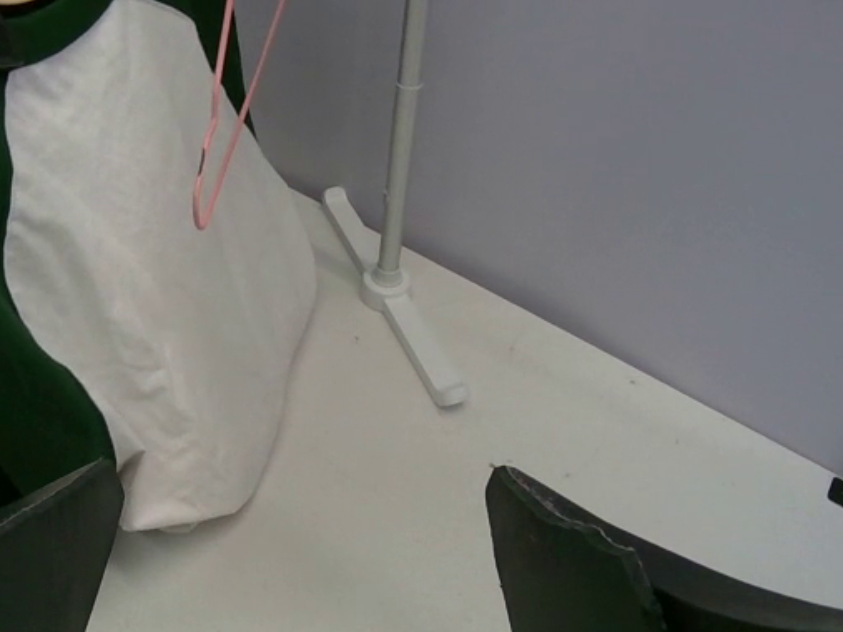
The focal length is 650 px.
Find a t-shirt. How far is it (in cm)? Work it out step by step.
Position in the image: (57, 323)
Edge pixels: (11, 72), (171, 525)
Span in the image = √((171 − 11)² + (525 − 72)²) = 480 px
Real span ≈ 32.2 cm
Depth = focal length × real span ÷ span in the image = 650 × 32.2 ÷ 480 = 43.6 cm
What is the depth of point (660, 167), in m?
0.592
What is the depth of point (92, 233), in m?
0.415
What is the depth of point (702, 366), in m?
0.681
